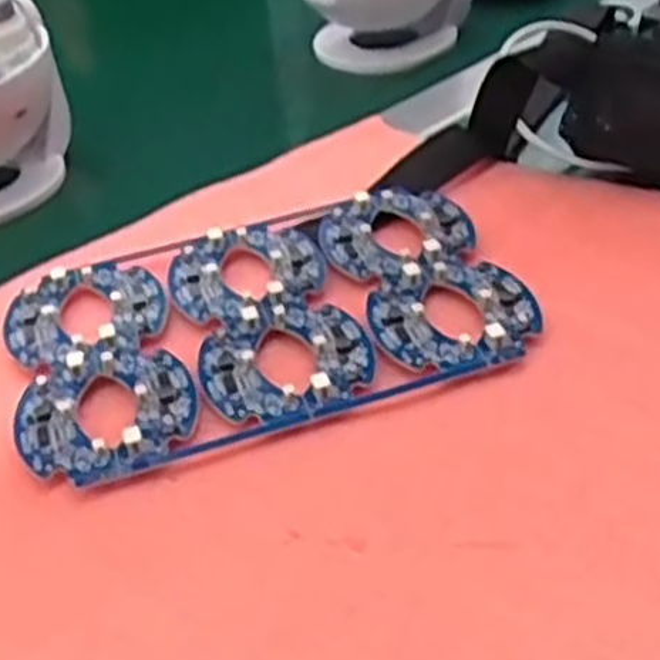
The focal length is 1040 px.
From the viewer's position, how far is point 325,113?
1178 mm

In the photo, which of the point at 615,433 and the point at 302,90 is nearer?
the point at 615,433

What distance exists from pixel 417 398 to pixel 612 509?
84 millimetres

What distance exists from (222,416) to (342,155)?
8.53 inches

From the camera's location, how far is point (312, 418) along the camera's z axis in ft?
1.243

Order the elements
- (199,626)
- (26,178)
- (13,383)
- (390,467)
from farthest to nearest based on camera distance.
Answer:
(26,178), (13,383), (390,467), (199,626)

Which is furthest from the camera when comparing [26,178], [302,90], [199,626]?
[302,90]

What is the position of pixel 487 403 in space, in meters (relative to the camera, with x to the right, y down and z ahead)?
(0.058, 0.027, 0.379)

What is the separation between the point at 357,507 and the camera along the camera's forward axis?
0.346 meters

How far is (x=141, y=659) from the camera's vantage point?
12.23 inches

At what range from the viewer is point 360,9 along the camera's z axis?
0.637 m

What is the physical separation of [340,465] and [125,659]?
95 mm

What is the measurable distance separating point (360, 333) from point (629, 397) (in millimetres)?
107

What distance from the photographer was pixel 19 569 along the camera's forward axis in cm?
34.4

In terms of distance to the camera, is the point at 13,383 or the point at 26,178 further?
the point at 26,178

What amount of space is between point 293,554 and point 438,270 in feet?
0.493

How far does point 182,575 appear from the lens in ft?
1.095

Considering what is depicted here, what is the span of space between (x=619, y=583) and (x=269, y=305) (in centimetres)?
18.4

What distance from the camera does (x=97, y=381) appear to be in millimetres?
412

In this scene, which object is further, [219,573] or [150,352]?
[150,352]

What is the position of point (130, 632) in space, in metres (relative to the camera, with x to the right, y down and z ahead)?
(-0.061, 0.092, 0.319)

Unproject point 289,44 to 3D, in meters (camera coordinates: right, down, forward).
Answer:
(-0.043, -0.308, 1.126)

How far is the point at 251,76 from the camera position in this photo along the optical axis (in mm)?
1205
